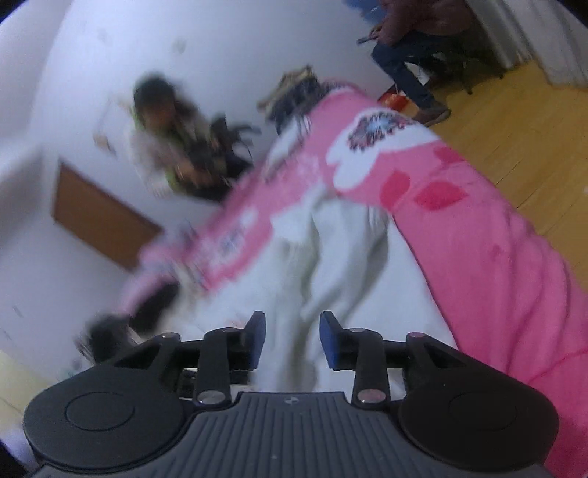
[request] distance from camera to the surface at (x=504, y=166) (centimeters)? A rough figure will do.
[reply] About 67 centimeters
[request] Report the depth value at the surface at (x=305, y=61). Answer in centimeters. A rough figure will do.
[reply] About 142 centimeters
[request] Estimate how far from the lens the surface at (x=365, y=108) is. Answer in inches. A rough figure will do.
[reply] About 19 inches
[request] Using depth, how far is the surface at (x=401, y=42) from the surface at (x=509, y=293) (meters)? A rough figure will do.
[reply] About 1.19 meters
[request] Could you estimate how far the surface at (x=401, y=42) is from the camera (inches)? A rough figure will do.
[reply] About 33 inches
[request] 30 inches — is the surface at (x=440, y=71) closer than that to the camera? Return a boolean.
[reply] False
